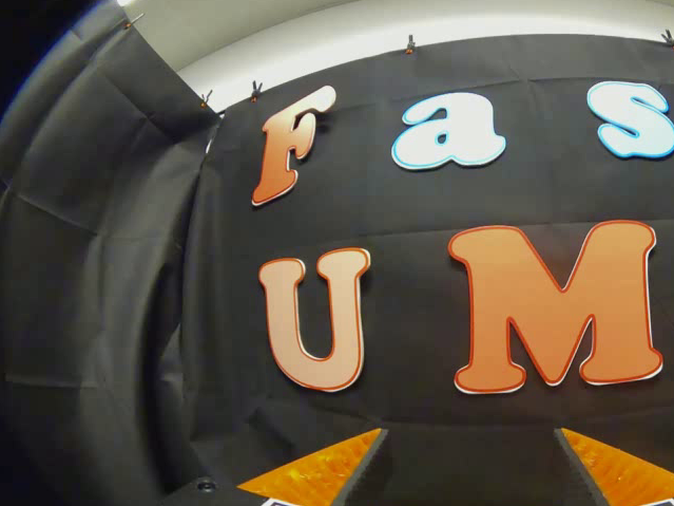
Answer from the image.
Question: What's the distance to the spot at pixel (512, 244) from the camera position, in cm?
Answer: It's 52.8 cm away.

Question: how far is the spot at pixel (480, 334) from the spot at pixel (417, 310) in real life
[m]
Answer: That's roughly 0.126 m.

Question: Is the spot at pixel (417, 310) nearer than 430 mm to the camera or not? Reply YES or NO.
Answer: NO

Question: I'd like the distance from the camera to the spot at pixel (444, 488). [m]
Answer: Somewhere near 0.509 m.

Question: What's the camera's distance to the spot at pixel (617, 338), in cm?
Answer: It's 39.3 cm away.

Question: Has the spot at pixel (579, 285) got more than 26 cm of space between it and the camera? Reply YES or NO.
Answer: YES

